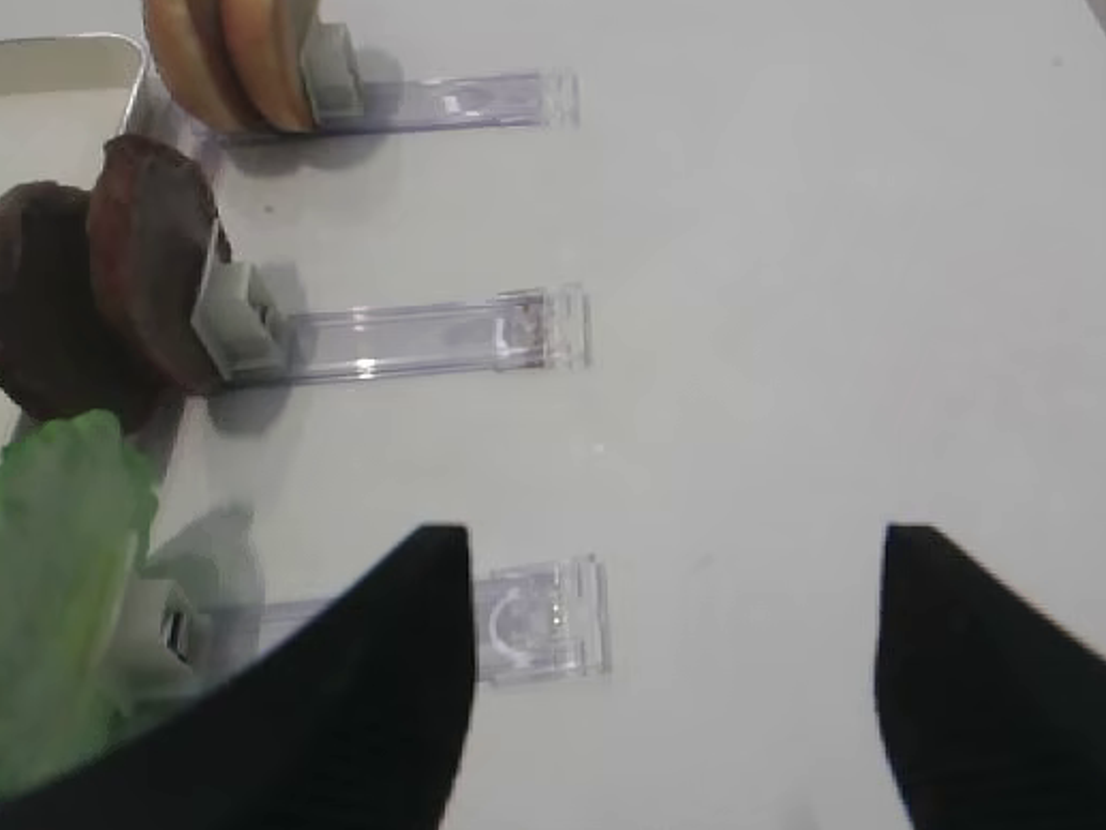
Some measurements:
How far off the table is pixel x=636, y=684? 0.0 inches
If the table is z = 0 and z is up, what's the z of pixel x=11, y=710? 3.0 inches
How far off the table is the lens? 12.8 inches
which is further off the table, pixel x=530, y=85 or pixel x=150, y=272 pixel x=150, y=272
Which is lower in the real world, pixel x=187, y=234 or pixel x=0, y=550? pixel x=187, y=234
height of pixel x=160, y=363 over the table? 2.0 inches
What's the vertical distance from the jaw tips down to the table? 8.3 inches
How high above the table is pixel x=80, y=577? 2.5 inches
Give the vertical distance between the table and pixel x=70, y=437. 3.2 inches
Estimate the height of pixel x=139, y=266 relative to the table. 3.1 inches
